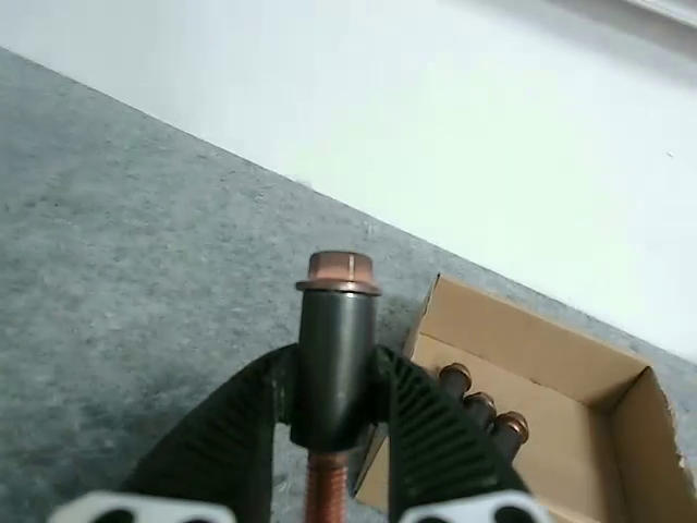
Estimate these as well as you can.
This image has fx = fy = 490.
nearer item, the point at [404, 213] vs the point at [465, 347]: point at [465, 347]
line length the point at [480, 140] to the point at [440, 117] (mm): 40
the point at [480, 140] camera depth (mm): 426
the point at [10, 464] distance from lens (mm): 195
